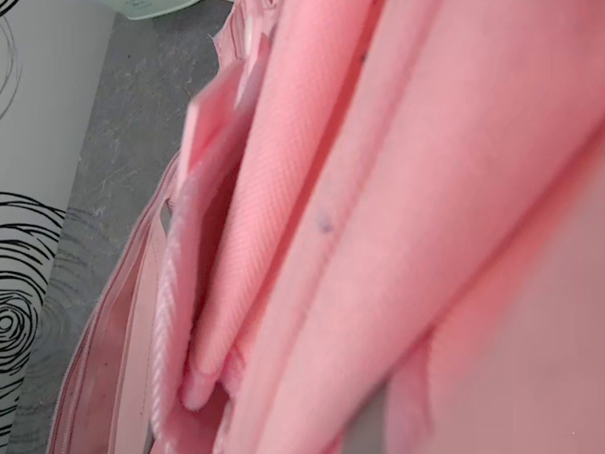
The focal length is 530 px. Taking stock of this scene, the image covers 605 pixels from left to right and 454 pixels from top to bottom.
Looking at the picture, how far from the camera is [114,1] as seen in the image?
43.8 cm

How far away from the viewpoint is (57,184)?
0.60 metres

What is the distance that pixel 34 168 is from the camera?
58.7cm

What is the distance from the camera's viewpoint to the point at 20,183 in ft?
1.90

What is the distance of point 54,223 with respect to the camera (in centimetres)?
60.2

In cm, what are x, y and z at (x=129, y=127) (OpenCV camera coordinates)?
(-17.7, -9.5, 51.5)

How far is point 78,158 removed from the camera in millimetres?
612

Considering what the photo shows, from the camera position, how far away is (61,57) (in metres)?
0.60

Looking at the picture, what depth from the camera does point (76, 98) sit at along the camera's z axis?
0.61 metres

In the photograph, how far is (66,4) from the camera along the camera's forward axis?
23.55 inches
